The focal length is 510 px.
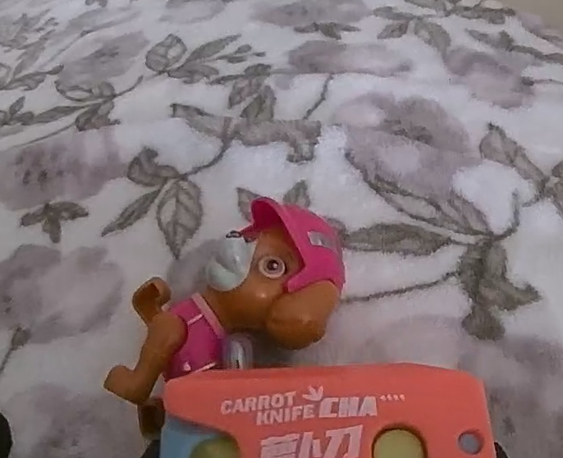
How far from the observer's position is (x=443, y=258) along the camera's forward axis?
0.552 ft

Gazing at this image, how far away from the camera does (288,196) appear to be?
19.6cm

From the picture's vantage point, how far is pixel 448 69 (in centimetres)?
25.3

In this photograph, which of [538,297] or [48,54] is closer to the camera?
[538,297]

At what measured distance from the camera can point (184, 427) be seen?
0.098m

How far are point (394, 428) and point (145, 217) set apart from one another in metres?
0.137

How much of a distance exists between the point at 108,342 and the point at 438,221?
12.4 centimetres

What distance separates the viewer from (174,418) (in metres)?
0.099

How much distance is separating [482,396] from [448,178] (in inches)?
4.50

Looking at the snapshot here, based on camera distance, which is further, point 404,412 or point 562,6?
point 562,6

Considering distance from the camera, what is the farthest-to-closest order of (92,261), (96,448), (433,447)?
(92,261) → (96,448) → (433,447)

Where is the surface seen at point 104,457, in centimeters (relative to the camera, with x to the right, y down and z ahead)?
(-5.4, 6.6, 13.3)

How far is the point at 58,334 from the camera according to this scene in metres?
0.165

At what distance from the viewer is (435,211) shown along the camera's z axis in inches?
7.20

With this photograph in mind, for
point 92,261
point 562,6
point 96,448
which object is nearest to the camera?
point 96,448

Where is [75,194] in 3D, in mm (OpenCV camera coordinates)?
(-91, -18, 213)

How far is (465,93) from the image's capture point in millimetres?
236

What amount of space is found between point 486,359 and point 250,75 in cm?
18.8

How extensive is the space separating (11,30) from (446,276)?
424mm

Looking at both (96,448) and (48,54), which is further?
(48,54)

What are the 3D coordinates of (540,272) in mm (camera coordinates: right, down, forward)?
(90, 13, 160)

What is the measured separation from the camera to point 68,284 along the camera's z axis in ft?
0.588

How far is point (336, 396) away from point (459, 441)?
2.7 centimetres
